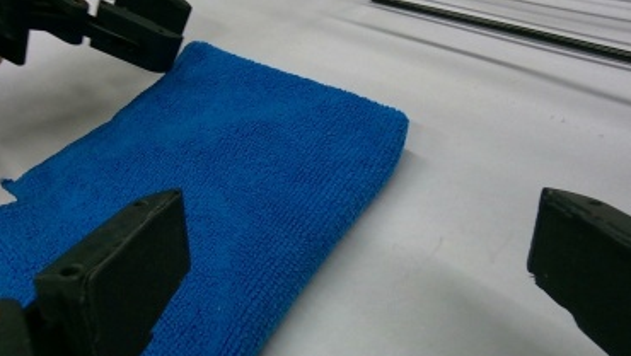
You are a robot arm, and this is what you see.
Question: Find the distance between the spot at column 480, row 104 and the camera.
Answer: Around 17.5 cm.

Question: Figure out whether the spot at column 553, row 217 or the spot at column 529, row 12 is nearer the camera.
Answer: The spot at column 553, row 217.

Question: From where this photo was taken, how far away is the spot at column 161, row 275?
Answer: Around 7.7 cm.

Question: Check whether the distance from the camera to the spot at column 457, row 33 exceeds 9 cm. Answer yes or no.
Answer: Yes.

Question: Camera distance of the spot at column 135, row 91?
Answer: Around 24.4 cm.

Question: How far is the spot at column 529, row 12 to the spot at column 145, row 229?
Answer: Around 23.0 cm.

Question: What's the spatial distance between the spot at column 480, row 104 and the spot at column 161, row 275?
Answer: Around 15.8 cm.

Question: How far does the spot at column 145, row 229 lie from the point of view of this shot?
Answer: Around 7.2 cm.

